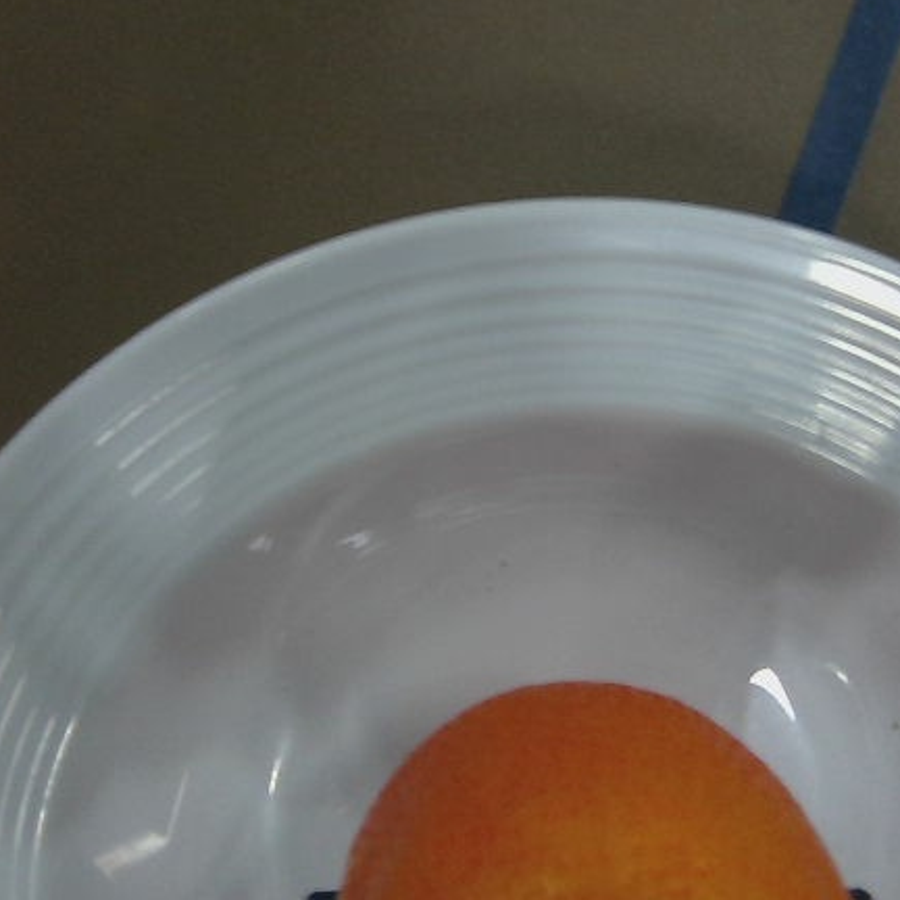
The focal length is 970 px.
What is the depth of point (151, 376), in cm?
12.7
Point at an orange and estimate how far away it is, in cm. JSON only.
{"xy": [571, 790], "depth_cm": 11.8}
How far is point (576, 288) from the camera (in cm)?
13.0
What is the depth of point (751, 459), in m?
0.142
